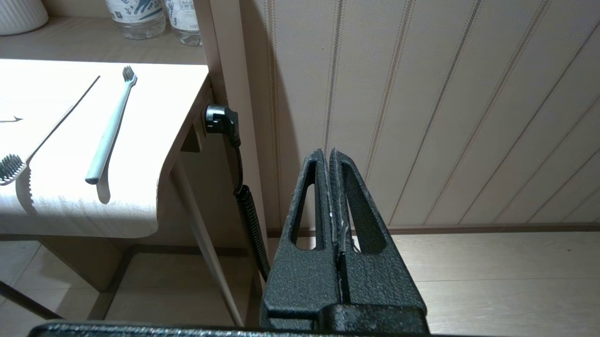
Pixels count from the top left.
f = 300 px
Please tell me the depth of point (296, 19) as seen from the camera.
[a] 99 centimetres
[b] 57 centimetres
b
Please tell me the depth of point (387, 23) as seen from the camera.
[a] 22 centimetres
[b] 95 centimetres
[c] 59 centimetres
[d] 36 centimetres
c
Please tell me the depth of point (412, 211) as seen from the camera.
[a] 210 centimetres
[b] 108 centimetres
b
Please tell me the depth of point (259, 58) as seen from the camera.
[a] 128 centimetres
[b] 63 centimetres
b
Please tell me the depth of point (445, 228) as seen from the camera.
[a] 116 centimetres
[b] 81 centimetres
a
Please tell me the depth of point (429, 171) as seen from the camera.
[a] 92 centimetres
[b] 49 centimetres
a
